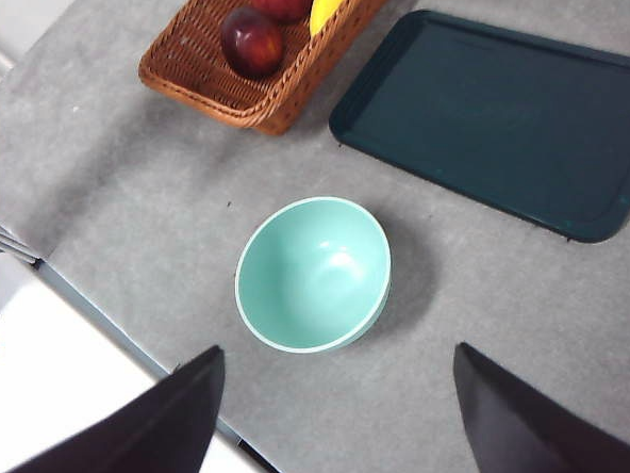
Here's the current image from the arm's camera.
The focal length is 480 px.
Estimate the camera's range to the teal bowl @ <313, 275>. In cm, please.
About 40.5 centimetres.
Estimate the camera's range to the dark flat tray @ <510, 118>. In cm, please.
About 40.3 centimetres.
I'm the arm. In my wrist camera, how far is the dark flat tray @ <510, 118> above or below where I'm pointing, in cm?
2.4 centimetres up.
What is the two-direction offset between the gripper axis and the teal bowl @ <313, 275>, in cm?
2.1 centimetres left; 9.9 centimetres down.
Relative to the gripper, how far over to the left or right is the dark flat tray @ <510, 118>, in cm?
14.5 centimetres right.
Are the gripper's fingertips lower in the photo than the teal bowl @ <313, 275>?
Yes.
